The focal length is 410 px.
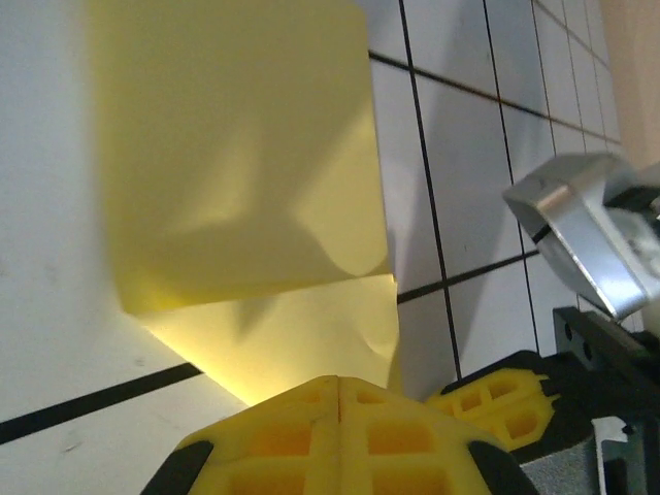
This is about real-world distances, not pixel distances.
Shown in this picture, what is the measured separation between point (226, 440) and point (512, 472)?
1.69 inches

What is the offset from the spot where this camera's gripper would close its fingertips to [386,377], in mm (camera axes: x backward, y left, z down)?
(-57, -20, 13)

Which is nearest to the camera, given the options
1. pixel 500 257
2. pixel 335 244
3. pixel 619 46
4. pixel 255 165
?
pixel 255 165

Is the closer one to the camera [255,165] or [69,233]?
[69,233]

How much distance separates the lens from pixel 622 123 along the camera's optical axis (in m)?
0.58

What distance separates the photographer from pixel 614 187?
0.10 metres

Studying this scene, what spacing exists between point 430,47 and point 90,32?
161 millimetres

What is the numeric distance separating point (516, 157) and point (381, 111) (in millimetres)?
143

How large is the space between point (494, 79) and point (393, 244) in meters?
0.16

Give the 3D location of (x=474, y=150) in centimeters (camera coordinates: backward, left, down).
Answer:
(-22.5, -8.1, -5.5)

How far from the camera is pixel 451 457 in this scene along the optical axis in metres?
0.06

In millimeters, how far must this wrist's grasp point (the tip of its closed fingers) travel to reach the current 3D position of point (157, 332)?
44

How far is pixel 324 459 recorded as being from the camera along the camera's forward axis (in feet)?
0.20

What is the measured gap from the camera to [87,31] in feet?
0.30

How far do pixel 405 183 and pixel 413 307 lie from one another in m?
0.05

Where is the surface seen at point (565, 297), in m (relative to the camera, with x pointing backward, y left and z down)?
(-0.308, -0.181, 0.036)

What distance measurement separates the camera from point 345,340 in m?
0.14

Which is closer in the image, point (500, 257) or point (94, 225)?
point (94, 225)

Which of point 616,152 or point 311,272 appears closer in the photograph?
point 311,272

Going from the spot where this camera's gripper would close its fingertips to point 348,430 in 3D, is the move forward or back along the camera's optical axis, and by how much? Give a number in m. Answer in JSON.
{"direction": "back", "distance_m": 0.026}

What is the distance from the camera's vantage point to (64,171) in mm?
86

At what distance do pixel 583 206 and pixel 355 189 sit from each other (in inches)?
2.93

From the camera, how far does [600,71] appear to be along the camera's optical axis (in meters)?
0.49

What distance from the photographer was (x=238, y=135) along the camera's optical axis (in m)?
0.12

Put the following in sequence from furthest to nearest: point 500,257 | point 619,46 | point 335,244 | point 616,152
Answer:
1. point 619,46
2. point 616,152
3. point 500,257
4. point 335,244

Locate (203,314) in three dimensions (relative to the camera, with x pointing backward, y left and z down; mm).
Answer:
(-105, 32, 16)

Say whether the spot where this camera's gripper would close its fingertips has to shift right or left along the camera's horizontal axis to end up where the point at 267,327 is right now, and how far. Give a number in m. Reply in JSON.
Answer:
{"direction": "left", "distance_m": 0.019}
